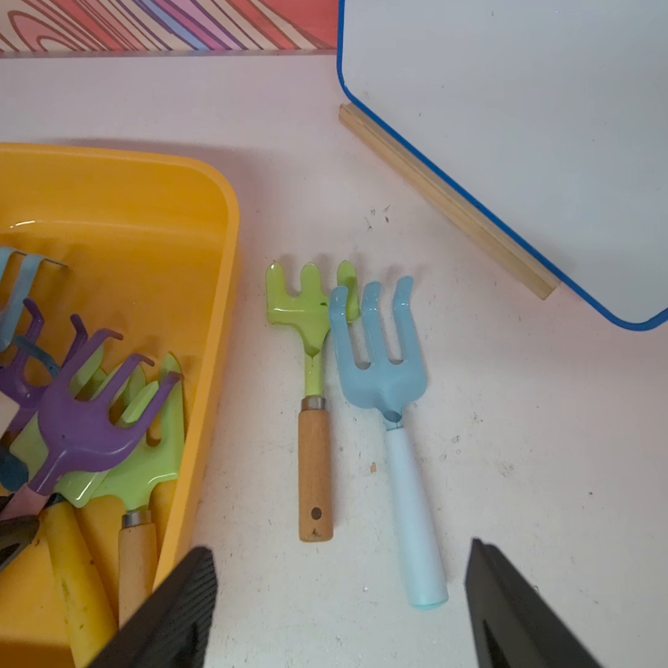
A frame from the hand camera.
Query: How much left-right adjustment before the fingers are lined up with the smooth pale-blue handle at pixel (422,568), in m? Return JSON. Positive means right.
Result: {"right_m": 0.045}
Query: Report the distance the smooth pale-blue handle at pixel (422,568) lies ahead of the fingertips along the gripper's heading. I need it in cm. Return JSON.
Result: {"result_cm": 10.6}
